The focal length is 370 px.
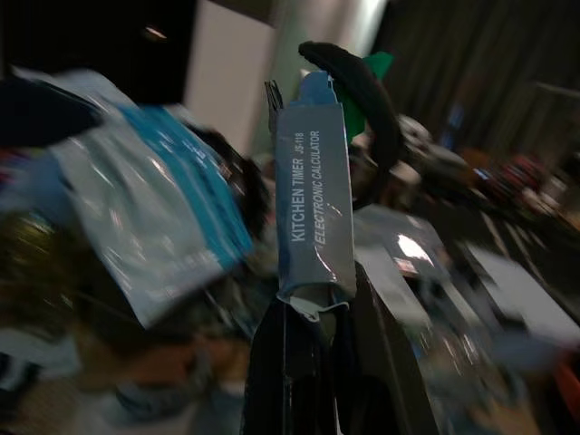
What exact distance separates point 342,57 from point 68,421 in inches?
9.25

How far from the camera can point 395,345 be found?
0.07 metres

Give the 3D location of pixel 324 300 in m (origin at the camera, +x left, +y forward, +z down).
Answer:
(-0.007, 0.076, 0.018)

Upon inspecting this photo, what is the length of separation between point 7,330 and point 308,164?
25.5 cm

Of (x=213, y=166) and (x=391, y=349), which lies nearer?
(x=391, y=349)

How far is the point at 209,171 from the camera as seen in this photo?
0.27 metres

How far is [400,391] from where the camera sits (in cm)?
6.3

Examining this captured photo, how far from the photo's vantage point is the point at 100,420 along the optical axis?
205mm

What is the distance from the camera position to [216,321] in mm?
286

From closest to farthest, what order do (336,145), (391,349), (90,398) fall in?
(391,349) < (336,145) < (90,398)

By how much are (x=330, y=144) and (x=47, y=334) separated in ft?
0.82

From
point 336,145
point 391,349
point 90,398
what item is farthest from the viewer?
point 90,398

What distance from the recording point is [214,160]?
27.8 cm

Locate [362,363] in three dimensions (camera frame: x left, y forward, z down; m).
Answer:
(-0.013, 0.066, 0.027)

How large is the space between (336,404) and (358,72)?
0.328ft

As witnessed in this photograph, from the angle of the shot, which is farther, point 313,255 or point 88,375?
point 88,375

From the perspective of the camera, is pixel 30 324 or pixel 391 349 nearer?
pixel 391 349

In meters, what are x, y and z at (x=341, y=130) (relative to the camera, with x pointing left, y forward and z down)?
(-0.014, 0.101, -0.023)

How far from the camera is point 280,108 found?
108mm

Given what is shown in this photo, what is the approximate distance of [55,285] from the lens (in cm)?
25.3

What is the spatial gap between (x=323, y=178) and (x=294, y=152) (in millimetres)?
11

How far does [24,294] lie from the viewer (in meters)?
0.25

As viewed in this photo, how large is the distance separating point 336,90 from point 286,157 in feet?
0.14
